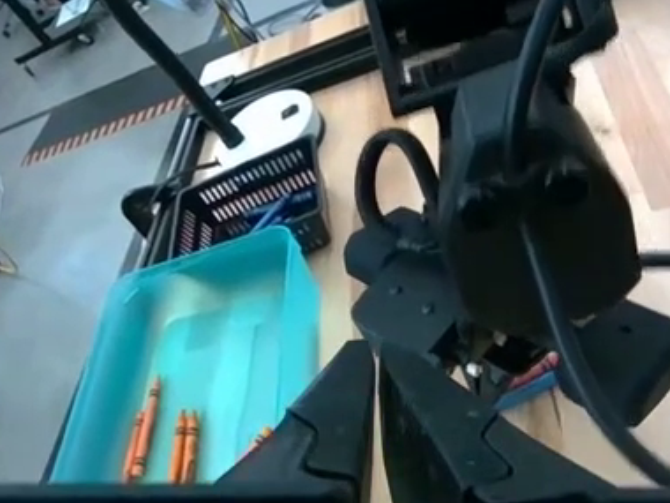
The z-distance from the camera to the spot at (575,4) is 20.1 cm.
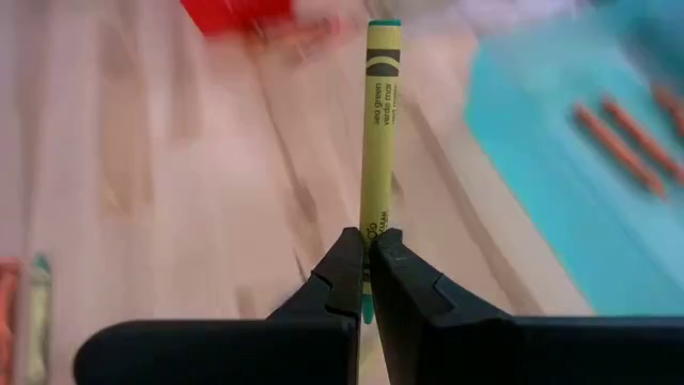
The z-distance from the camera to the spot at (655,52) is 29.3 cm.
